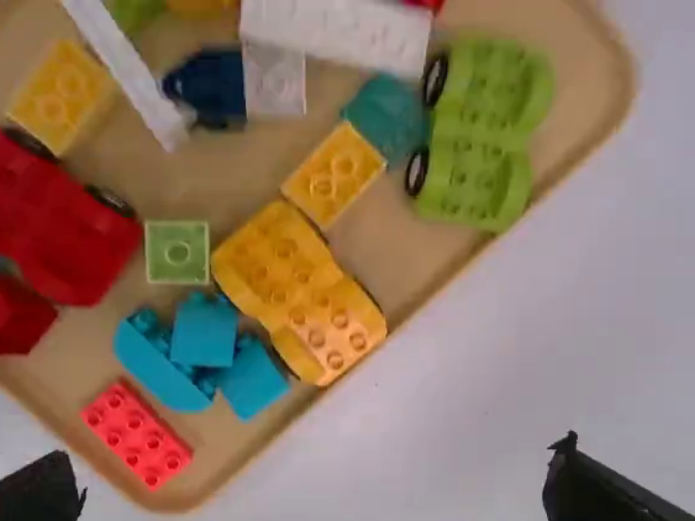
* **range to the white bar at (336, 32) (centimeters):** 24
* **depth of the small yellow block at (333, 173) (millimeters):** 248
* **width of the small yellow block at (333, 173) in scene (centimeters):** 3
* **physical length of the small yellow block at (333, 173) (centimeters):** 5
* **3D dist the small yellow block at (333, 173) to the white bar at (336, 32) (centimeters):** 7
